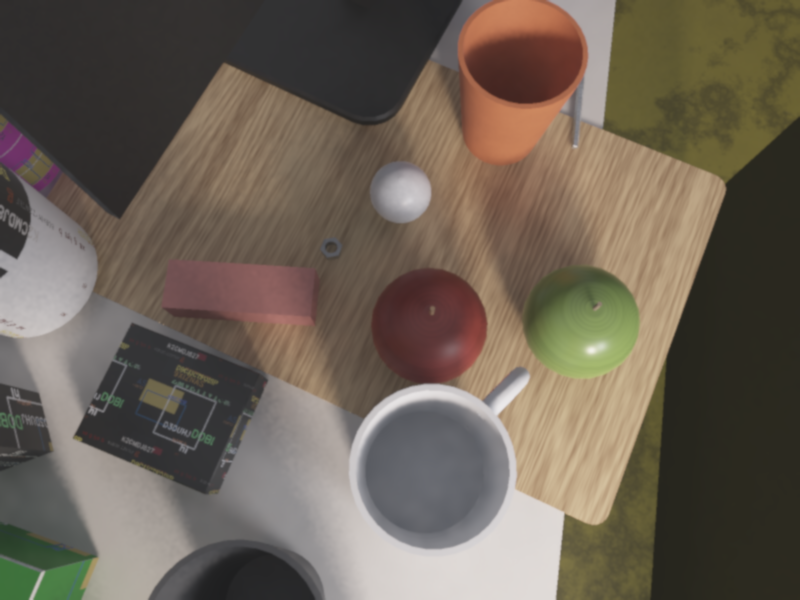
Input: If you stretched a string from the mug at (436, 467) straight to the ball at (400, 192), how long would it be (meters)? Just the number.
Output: 0.17
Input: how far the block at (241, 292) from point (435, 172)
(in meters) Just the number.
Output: 0.16
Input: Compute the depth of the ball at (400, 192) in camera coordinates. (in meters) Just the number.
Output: 0.42
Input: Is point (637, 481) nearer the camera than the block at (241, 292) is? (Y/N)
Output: N
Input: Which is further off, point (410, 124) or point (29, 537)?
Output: point (410, 124)
